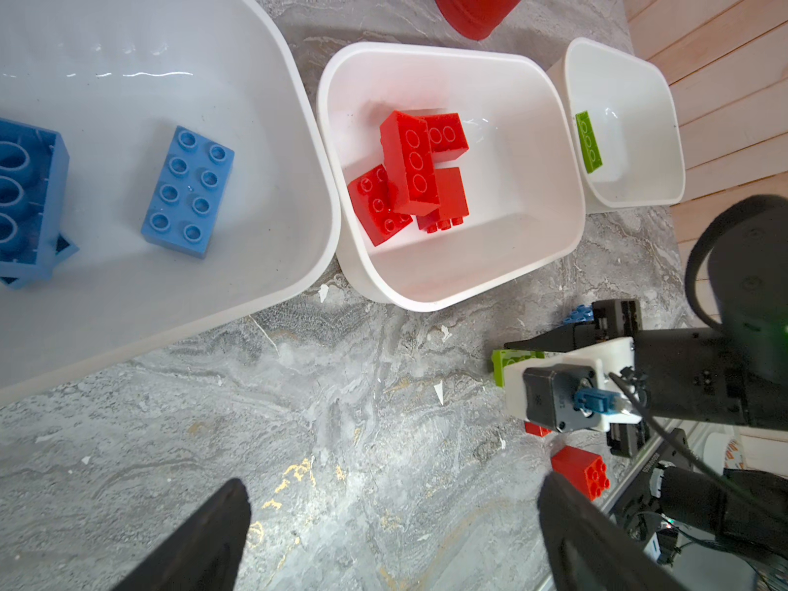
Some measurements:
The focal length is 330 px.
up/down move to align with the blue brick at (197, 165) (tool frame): Up 0.068 m.
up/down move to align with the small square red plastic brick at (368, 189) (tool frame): Up 0.048 m.
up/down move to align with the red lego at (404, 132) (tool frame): Up 0.083 m.
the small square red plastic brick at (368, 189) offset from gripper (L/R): Left 0.018 m.
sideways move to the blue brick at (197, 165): Left 0.114 m.
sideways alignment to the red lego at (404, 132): Right 0.008 m.
